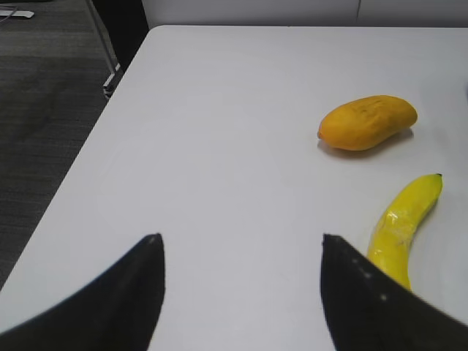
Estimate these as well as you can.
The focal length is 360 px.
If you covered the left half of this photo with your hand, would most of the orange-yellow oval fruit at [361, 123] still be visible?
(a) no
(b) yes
b
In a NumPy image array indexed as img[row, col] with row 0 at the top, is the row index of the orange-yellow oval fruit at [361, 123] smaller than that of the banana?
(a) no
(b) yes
b
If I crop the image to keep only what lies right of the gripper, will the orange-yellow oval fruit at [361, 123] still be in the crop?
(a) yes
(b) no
a
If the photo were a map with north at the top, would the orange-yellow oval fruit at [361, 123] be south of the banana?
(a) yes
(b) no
b
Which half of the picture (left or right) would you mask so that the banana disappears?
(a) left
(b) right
b
